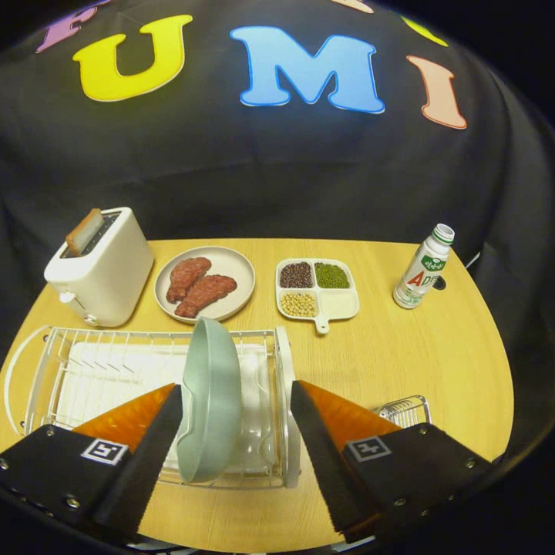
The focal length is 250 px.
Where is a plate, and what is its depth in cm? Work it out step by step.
Position in the image: (230, 264)
Edges: (154, 288), (255, 280)
Size in the image = √((255 − 154)² + (288 − 280)²) = 101 px
Actual size ≈ 20.2 cm
Depth = focal length × actual size ÷ size in the image = 250 × 20.2 ÷ 101 = 50.0 cm
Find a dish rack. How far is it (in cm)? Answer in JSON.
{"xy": [100, 367], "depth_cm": 36.4}
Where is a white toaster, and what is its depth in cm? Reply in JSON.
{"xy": [97, 278], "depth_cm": 35.6}
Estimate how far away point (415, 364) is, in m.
0.334
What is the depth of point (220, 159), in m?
0.513
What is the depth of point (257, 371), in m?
0.349
